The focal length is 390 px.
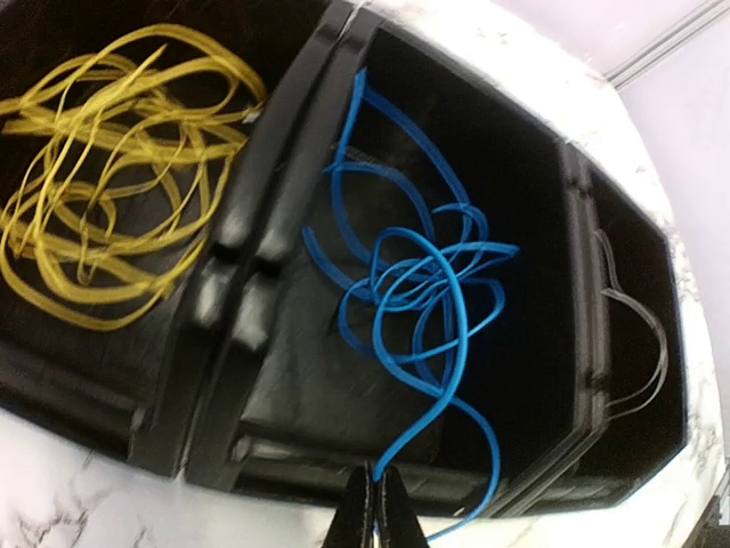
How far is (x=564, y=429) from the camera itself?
0.116 meters

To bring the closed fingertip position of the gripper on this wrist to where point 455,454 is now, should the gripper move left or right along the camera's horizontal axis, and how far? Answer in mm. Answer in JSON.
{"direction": "right", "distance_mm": 36}

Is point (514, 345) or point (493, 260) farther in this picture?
point (493, 260)

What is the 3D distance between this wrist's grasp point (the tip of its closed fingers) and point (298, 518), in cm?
6.7

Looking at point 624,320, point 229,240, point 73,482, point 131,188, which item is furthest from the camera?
point 624,320

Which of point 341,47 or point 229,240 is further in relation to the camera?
point 341,47

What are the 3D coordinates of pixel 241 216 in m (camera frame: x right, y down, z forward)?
(-0.029, -0.014, 0.080)

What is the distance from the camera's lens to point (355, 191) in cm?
19.3

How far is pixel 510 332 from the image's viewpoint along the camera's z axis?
15.6 cm

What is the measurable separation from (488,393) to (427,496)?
0.052 metres

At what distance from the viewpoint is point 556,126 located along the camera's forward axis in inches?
13.59

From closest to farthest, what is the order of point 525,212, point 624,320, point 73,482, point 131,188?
point 73,482, point 131,188, point 525,212, point 624,320

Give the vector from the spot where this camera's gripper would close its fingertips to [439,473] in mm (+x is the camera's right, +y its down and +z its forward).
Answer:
(22, 12, 26)

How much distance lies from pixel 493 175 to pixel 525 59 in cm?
29.1

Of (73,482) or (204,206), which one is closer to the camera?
(73,482)

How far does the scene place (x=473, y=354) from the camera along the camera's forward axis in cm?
17.2

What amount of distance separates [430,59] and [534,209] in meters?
0.082

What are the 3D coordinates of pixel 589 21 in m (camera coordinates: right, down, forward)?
(0.349, -0.418, 0.454)

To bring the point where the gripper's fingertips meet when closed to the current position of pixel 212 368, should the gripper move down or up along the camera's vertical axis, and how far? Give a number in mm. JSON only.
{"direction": "up", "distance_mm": 35}

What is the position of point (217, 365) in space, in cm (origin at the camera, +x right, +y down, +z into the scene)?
(-3.2, 1.7, 7.4)

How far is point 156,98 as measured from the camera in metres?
0.150

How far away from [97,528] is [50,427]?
51mm

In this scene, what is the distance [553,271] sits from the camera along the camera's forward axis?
14.6 centimetres

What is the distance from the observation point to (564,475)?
0.143m

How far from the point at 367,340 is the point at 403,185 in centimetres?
8.9

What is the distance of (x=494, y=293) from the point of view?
6.75 inches
